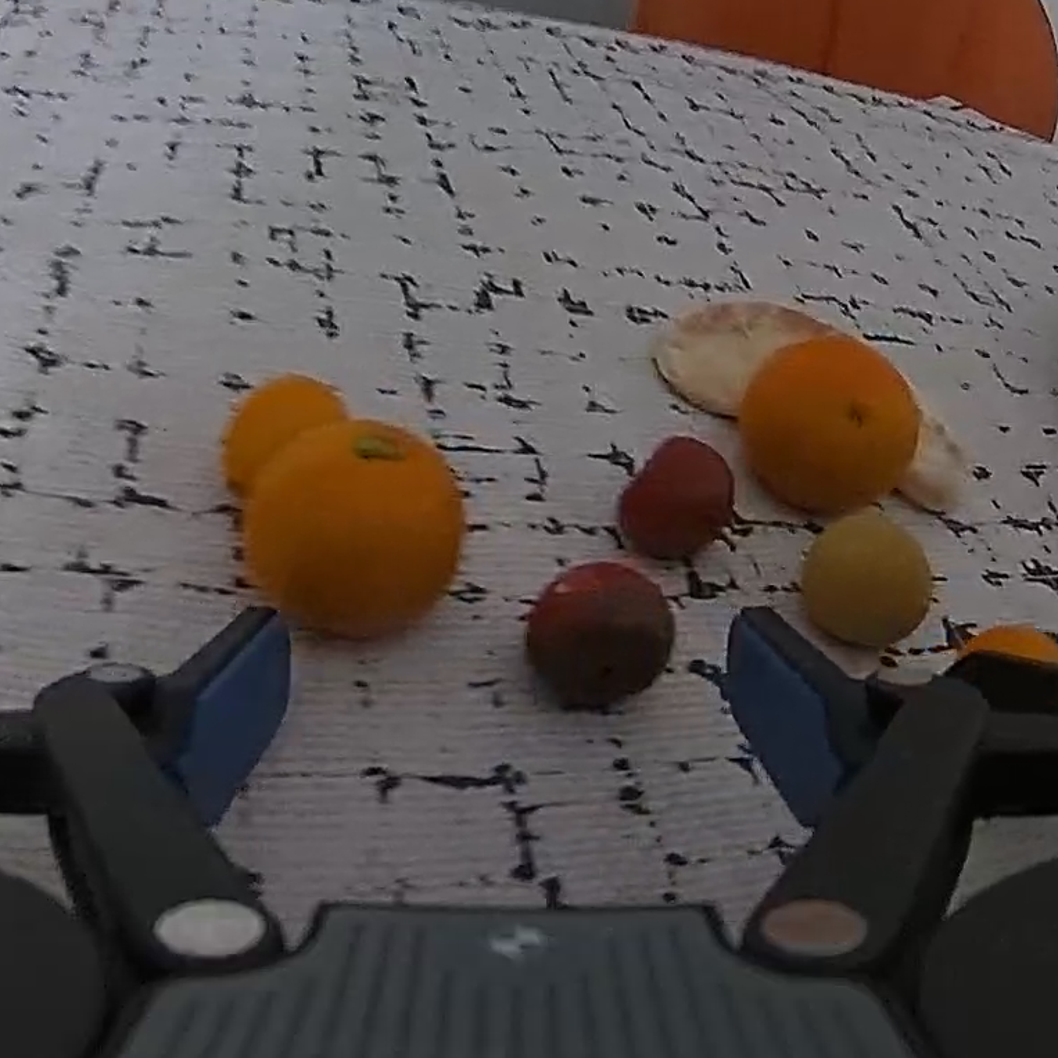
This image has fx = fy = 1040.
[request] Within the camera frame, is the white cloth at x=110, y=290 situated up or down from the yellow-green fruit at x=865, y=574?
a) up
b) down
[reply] a) up
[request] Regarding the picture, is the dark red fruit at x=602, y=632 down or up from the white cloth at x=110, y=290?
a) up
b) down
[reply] b) down
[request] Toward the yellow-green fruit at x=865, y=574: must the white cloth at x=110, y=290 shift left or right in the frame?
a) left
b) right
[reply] b) right
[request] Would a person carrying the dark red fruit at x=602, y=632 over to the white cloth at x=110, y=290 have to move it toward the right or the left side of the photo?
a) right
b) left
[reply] b) left
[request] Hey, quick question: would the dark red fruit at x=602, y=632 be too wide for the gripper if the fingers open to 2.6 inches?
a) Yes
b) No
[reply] b) No
